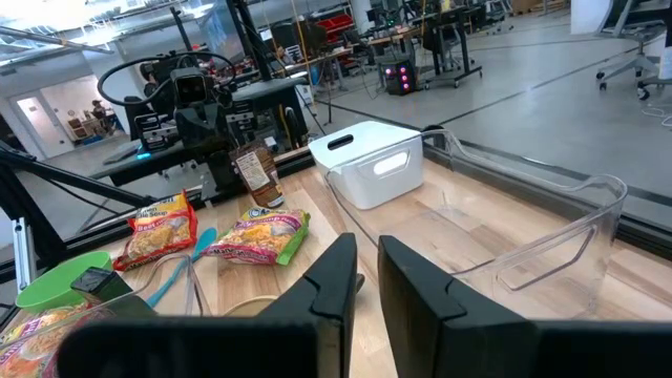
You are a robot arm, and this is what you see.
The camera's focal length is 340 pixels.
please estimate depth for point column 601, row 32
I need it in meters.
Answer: ~3.301 meters
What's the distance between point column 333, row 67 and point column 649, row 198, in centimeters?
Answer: ~492.9 centimeters
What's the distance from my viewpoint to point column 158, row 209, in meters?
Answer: ~0.607 meters
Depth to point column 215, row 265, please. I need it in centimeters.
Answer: ~50.1 centimeters
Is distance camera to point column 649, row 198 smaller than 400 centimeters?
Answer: yep
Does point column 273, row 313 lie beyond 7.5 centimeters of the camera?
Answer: nope
